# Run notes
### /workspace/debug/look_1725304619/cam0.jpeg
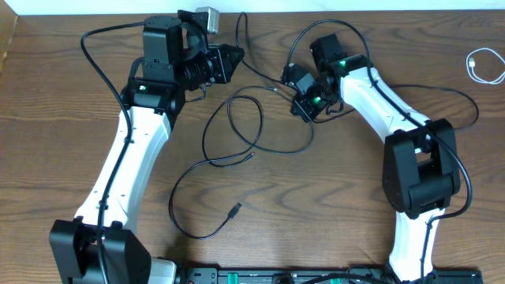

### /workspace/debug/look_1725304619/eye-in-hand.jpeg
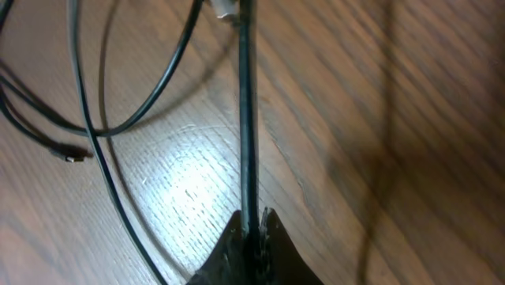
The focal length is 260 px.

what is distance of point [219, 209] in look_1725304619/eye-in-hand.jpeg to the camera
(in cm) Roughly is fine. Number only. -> 16
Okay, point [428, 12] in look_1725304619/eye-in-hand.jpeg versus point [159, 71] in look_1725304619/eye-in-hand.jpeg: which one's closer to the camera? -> point [428, 12] in look_1725304619/eye-in-hand.jpeg
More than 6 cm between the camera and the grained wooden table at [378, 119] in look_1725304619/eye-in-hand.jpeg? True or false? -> True.
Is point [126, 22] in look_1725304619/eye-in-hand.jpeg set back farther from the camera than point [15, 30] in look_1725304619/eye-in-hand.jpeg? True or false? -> False.
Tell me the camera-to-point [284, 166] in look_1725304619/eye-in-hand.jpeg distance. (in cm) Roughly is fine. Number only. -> 15
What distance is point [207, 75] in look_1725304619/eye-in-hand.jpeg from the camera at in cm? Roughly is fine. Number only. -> 16
